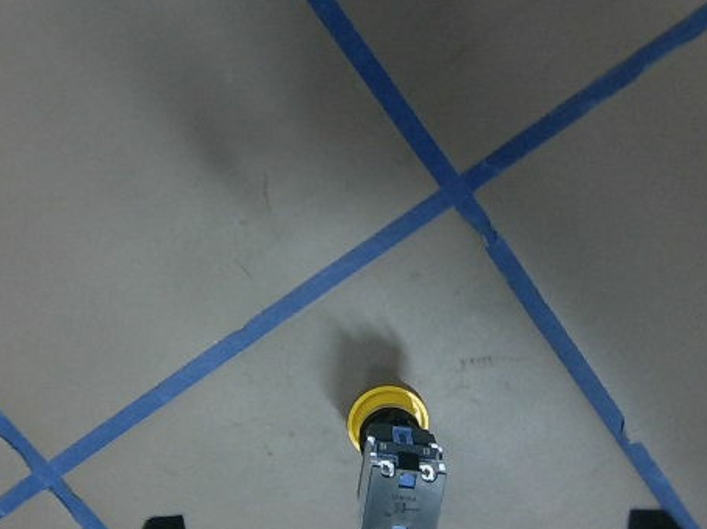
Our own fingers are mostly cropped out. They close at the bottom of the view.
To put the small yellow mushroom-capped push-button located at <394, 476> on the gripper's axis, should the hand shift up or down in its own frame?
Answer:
Down
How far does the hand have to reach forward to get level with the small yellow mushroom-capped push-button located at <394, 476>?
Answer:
11.6 centimeters
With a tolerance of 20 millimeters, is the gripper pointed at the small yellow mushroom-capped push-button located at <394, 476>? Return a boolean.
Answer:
False
